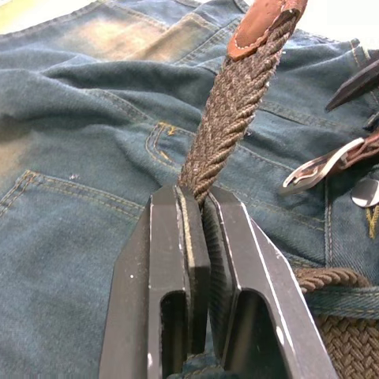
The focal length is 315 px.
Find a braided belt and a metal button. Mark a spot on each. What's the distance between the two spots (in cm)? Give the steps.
Braided belt: pixel (230, 118), depth ≈ 9.2 cm
Metal button: pixel (369, 192), depth ≈ 17.7 cm
Difference across the image ≈ 9.8 cm
Depth difference = 17.7 − 9.2 = 8.5 cm
Straight-line distance = √(difference across the image² + depth difference²) = √(9.8² + 8.5²) = 13.0 cm
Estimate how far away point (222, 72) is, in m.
0.107
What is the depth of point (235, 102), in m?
0.094
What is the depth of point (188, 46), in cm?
35.2
